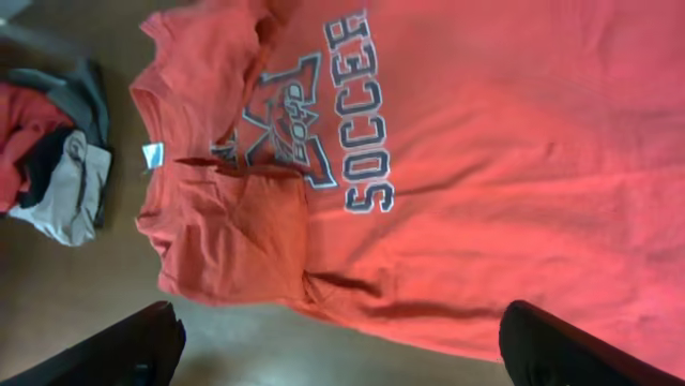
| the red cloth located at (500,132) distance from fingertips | 0.233 m |
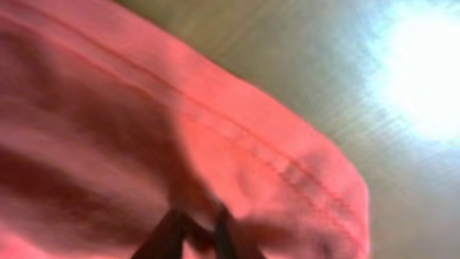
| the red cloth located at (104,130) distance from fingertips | 0.047 m |
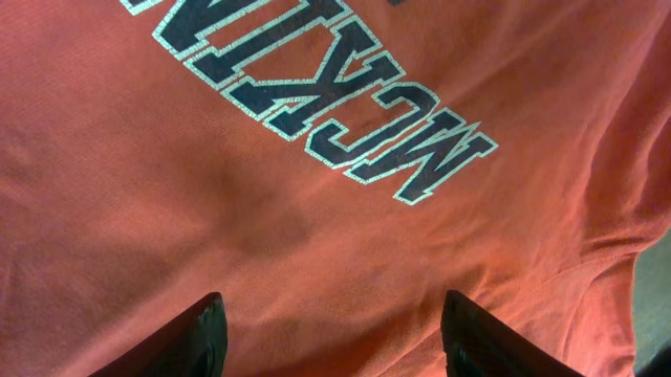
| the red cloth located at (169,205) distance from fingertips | 0.056 m |
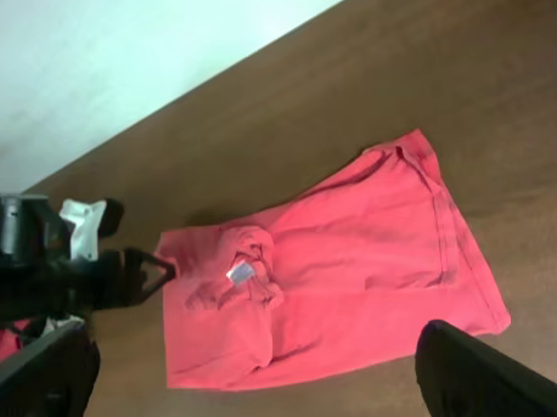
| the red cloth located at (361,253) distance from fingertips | 0.448 m |
